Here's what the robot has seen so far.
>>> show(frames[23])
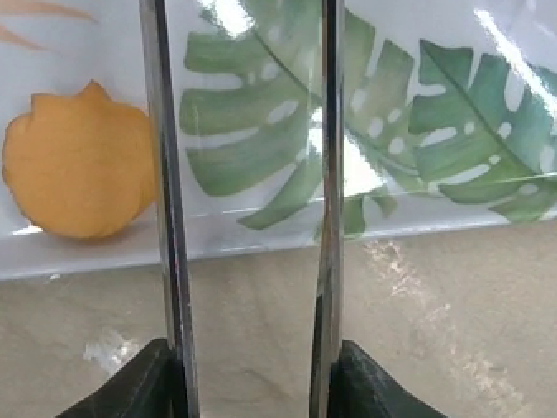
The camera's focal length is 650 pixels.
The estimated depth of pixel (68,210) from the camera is 17 centimetres.
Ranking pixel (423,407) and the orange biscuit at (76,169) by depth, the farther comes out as the orange biscuit at (76,169).
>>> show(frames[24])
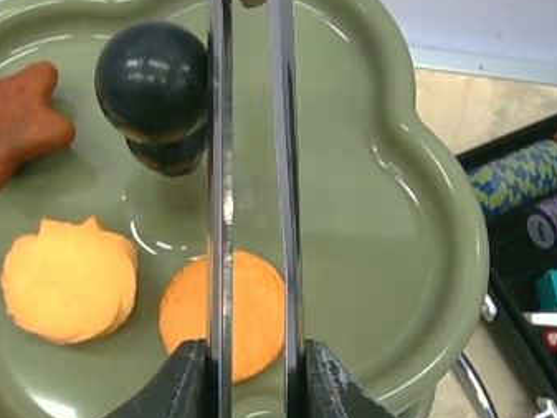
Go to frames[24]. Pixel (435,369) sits 19 centimetres from the camera.
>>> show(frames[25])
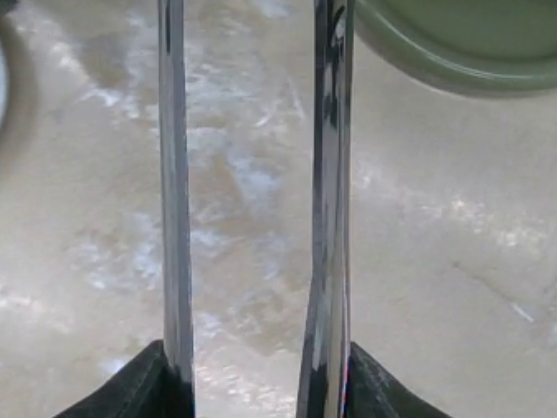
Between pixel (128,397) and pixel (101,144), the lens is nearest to pixel (128,397).
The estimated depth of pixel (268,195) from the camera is 28 centimetres.
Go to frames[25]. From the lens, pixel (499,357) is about 29 centimetres away.
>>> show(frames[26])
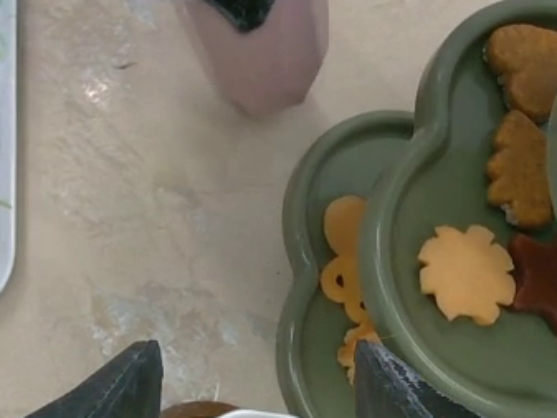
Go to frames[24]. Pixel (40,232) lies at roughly 20 centimetres from the camera.
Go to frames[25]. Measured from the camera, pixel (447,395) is 29 centimetres away.
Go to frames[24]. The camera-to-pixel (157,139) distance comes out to 16 centimetres.
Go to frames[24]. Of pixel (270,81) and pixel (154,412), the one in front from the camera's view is pixel (154,412).
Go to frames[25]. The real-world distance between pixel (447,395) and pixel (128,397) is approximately 21 centimetres.
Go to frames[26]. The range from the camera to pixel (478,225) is 28 centimetres.
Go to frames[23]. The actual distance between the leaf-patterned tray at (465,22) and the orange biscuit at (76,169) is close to 12 centimetres.
